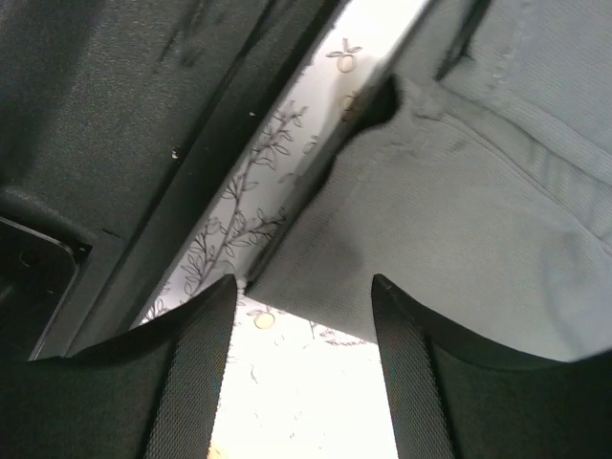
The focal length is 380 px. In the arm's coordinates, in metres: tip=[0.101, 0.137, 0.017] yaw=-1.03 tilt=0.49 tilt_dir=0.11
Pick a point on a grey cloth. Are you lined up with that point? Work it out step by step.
Grey cloth: pixel (474, 200)
Going straight down, the gripper lands at: (298, 271)
Offset right in the image ~ 0.077 m
Offset up in the image ~ 0.026 m
Image right, in the arm's axes = (cos(yaw), sin(yaw)) = (cos(-1.03), sin(-1.03)) = (0.515, -0.857)
Image up, in the arm's axes = (-sin(yaw), cos(yaw)) = (0.857, 0.515)
Move = offset right * image right + offset up * image up = 0.077 * (0.515, -0.857) + 0.026 * (0.857, 0.515) = (0.062, -0.053) m
New position = tip + move = (0.101, 0.137) + (0.062, -0.053) = (0.163, 0.084) m
Distance to move = sqrt(0.062**2 + (-0.053)**2) = 0.082 m
Lined up (within 0.02 m)? 0.082 >= 0.02, so no
